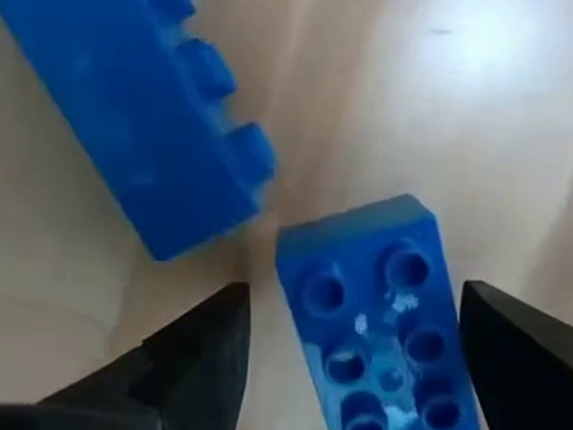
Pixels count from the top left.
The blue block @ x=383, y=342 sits 0.100 m from the camera.
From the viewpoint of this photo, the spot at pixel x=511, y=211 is 0.114 m away.
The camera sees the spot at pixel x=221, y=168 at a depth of 0.086 m.
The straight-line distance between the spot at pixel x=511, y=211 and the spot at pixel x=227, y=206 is 0.068 m.
